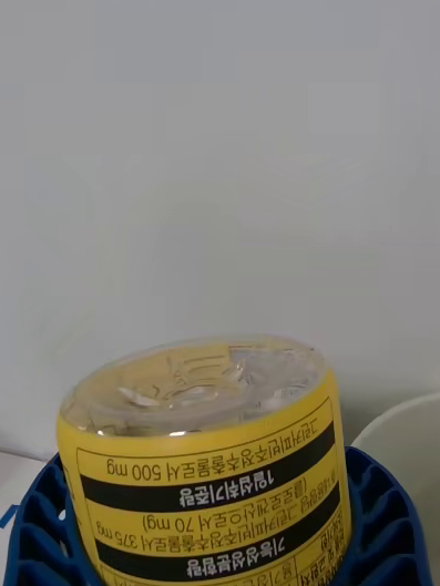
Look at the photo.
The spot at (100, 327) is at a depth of 0.474m.
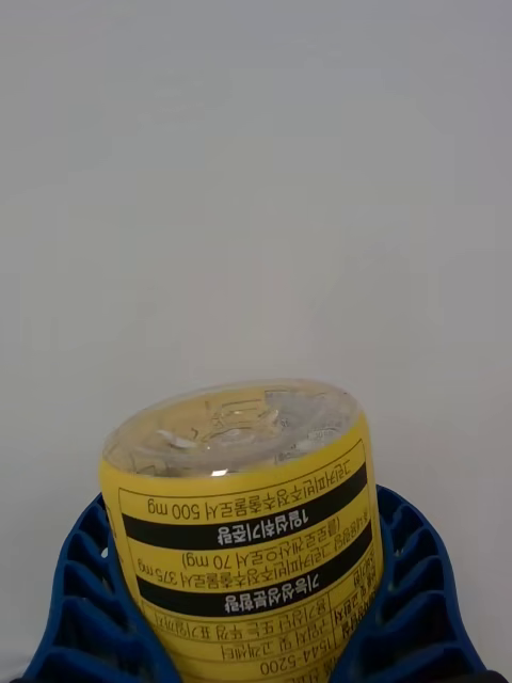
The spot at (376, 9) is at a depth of 0.196m.
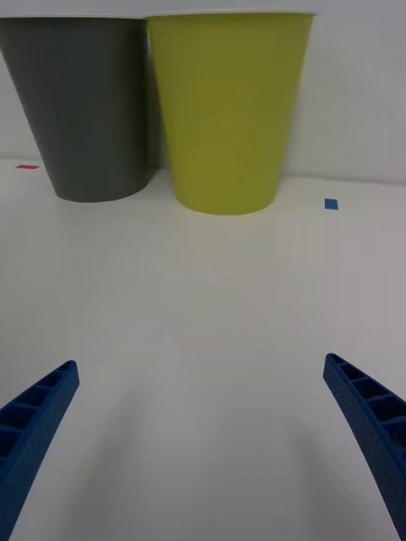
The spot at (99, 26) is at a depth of 0.372m.
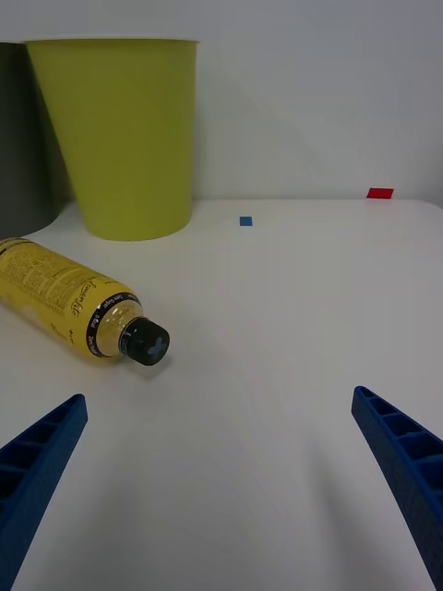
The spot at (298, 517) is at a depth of 0.195m.
